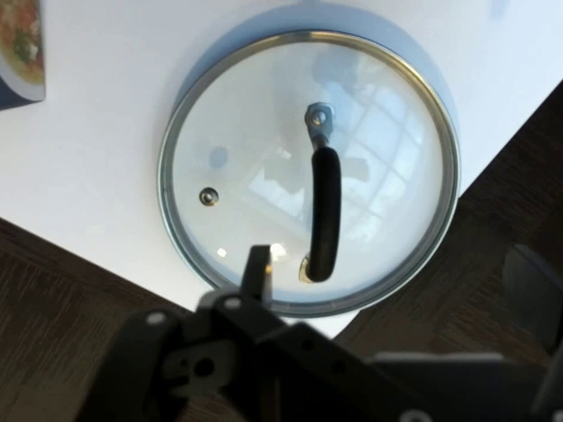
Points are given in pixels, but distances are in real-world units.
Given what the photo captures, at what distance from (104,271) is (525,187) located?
3.129 ft

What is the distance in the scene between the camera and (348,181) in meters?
0.25

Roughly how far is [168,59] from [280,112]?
0.06 metres

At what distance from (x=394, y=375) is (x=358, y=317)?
1.00 metres

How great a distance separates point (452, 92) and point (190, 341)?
0.658 feet

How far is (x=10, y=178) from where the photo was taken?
24.2 centimetres

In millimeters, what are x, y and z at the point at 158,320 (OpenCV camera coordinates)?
(-30, 27, 106)

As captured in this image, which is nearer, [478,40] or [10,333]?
[478,40]

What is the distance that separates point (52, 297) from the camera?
959 mm

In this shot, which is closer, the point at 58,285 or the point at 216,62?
the point at 216,62

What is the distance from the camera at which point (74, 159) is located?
240 mm

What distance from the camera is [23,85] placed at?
204 millimetres

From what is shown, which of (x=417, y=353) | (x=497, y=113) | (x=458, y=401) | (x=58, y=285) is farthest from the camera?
(x=417, y=353)

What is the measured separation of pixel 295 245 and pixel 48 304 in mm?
886

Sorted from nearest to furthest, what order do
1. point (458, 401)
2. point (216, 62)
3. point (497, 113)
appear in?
point (458, 401)
point (216, 62)
point (497, 113)

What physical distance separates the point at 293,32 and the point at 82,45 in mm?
104

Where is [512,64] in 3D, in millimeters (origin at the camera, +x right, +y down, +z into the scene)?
(129, -81, 233)

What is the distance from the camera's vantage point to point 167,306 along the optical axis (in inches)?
38.67

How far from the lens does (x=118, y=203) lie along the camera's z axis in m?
0.25

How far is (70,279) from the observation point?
94.9 cm

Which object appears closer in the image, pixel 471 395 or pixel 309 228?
pixel 471 395

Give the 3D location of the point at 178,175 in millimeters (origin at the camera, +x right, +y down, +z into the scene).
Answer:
(-58, -20, 246)

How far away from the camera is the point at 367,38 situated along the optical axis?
0.22m
